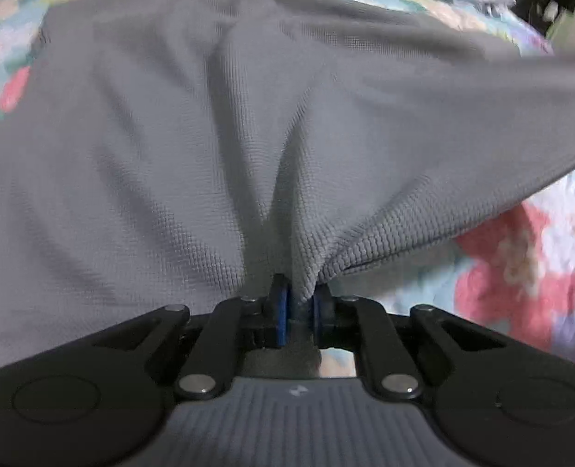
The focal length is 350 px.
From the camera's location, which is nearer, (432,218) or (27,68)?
(432,218)

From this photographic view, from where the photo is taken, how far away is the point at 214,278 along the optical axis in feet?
0.632

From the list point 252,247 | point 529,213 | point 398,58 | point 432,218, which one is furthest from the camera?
point 398,58

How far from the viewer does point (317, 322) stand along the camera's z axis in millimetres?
101

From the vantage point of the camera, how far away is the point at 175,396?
0.061 metres

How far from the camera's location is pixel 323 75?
269 mm

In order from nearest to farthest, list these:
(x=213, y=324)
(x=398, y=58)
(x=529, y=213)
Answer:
1. (x=213, y=324)
2. (x=529, y=213)
3. (x=398, y=58)

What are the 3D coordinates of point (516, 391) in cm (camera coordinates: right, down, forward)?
(4.4, 3.2, 5.2)

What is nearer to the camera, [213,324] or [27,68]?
[213,324]

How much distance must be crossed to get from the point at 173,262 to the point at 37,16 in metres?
0.502

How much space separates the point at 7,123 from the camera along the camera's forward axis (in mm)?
230

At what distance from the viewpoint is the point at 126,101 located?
0.832 feet

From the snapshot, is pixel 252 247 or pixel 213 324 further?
pixel 252 247

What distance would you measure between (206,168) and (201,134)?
0.034 m

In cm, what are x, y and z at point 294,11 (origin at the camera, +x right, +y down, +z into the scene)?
(0.6, -25.1, 33.5)

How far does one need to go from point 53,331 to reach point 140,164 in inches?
5.06

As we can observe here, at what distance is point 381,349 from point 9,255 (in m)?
0.232

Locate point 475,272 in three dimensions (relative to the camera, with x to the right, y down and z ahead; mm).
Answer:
(135, 30, 222)

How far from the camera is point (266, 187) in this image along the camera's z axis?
0.217 metres

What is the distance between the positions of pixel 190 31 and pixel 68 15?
194 mm

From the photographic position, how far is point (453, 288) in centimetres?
21.6

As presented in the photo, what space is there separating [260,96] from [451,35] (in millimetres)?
235

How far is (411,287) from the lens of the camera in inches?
8.30
